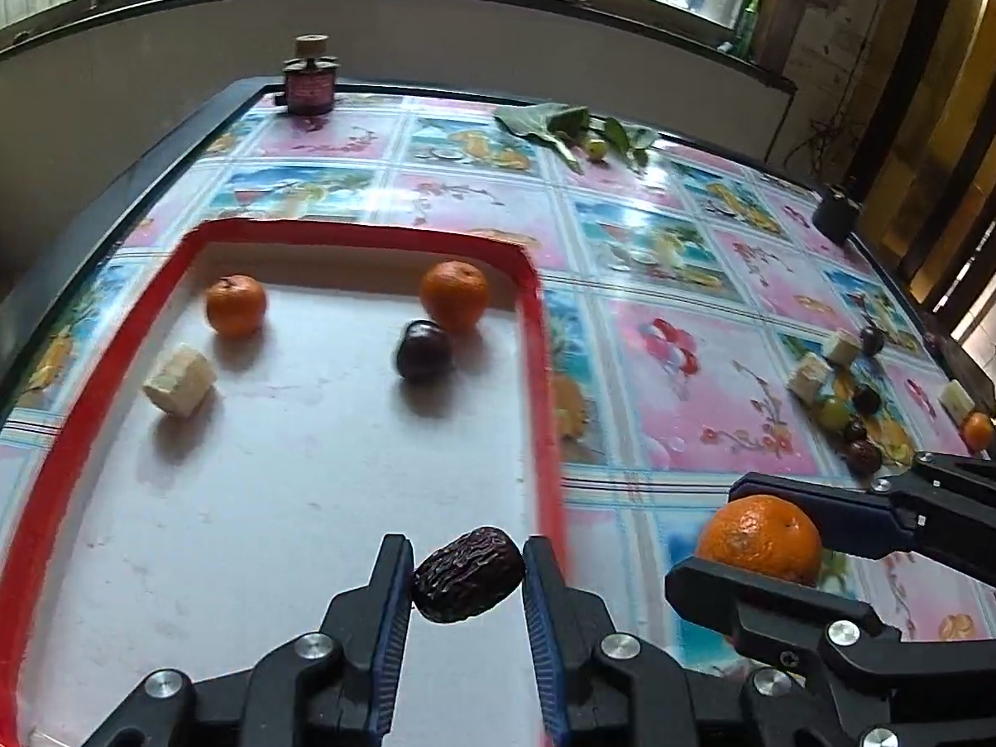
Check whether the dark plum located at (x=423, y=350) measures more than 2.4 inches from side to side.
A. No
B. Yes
A. No
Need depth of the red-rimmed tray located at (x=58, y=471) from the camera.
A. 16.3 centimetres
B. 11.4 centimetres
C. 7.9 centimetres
A. 16.3 centimetres
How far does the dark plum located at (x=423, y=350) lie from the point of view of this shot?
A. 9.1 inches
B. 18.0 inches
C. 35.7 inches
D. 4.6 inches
A. 9.1 inches
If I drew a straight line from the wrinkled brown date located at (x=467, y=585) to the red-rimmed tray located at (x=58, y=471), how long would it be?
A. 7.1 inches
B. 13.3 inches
A. 7.1 inches
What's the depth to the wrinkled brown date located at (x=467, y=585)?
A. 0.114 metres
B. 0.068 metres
A. 0.114 metres
